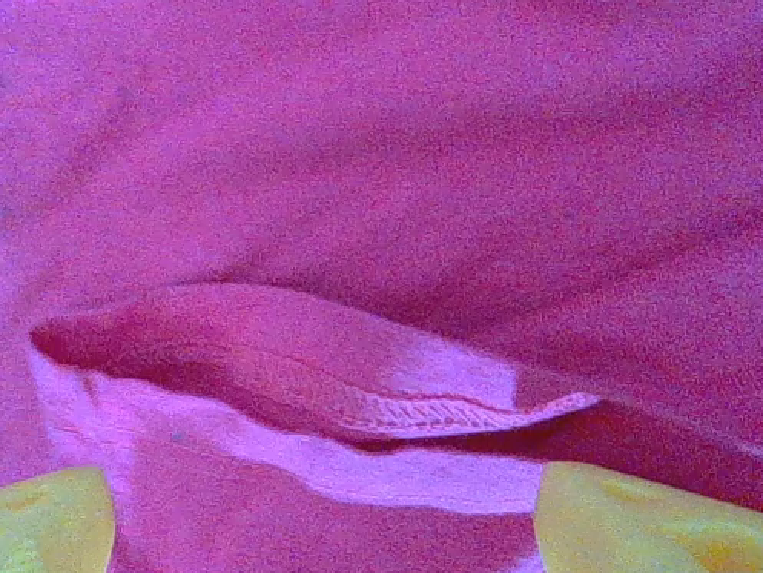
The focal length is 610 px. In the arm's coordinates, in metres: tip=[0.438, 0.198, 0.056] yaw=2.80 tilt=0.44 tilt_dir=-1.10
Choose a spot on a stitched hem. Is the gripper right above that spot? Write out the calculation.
Stitched hem: at (412, 406)
Where the gripper would land: (358, 438)
Error right in the picture ≈ 0.010 m
Error up in the picture ≈ 0.008 m
Picture right, in the arm's axes = (cos(yaw), sin(yaw)) = (cos(2.80), sin(2.80)) = (-0.942, 0.335)
Picture up, in the arm's axes = (-sin(yaw), cos(yaw)) = (-0.335, -0.942)
Move = error right × picture right + error up × picture up = 0.010 × (-0.942, 0.335) + 0.008 × (-0.335, -0.942) = (-0.012, -0.004) m
Target = tip + move = (0.438, 0.198) + (-0.012, -0.004) = (0.426, 0.194) m
Length of the move = √((-0.012)² + (-0.004)²) = 0.013 m
Lined up (within 0.02 m)? 0.013 < 0.02, so yes
